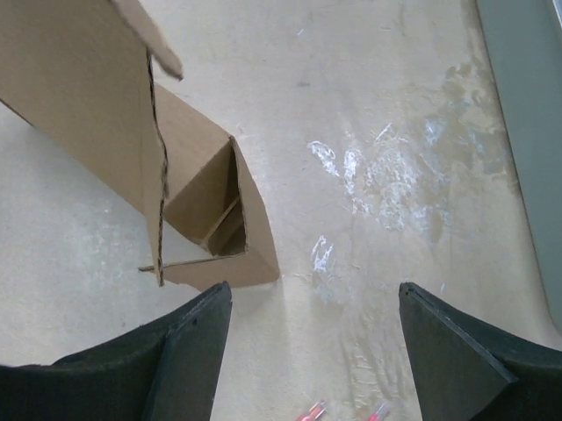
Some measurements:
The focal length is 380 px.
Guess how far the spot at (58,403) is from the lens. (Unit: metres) 0.054 m
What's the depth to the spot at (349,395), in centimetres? 22.5 cm
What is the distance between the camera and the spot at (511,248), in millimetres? 251 mm
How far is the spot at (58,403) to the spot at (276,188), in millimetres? 225 mm
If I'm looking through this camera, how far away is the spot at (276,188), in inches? 10.8 in
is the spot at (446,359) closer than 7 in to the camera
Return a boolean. true
